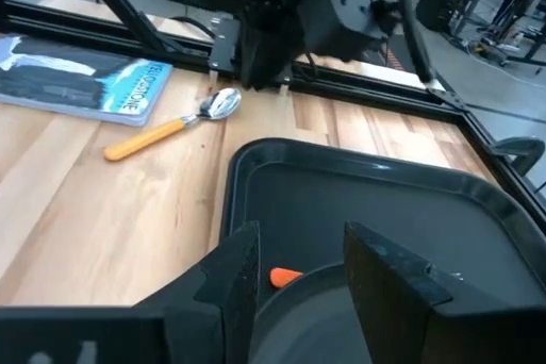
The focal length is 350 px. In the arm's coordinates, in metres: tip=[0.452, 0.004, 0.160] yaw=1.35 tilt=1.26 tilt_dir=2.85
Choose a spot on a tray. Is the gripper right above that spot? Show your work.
Tray: at (304, 186)
Spot straight below the gripper: below the picture
Gap right in the picture ≈ 0.061 m
Gap up in the picture ≈ 0.215 m
Picture right, in the arm's axes = (cos(yaw), sin(yaw)) = (cos(1.35), sin(1.35)) = (0.219, 0.976)
Picture up, in the arm's axes = (-sin(yaw), cos(yaw)) = (-0.976, 0.219)
Move = gap right × picture right + gap up × picture up = 0.061 × (0.219, 0.976) + 0.215 × (-0.976, 0.219) = (-0.196, 0.107) m
Target = tip + move = (0.452, 0.004) + (-0.196, 0.107) = (0.256, 0.111) m
Distance to move = √((-0.196)² + 0.107²) = 0.223 m
Lined up (within 0.02 m)? 0.223 ≥ 0.02, so no
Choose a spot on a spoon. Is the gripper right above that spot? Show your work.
Spoon: at (219, 104)
Spot straight below the gripper: below the picture
Gap right in the picture ≈ -0.049 m
Gap up in the picture ≈ 0.316 m
Picture right, in the arm's axes = (cos(yaw), sin(yaw)) = (cos(1.35), sin(1.35)) = (0.219, 0.976)
Picture up, in the arm's axes = (-sin(yaw), cos(yaw)) = (-0.976, 0.219)
Move = gap right × picture right + gap up × picture up = -0.049 × (0.219, 0.976) + 0.316 × (-0.976, 0.219) = (-0.319, 0.021) m
Target = tip + move = (0.452, 0.004) + (-0.319, 0.021) = (0.133, 0.025) m
Distance to move = √((-0.319)² + 0.021²) = 0.320 m
Lined up (within 0.02 m)? 0.320 ≥ 0.02, so no
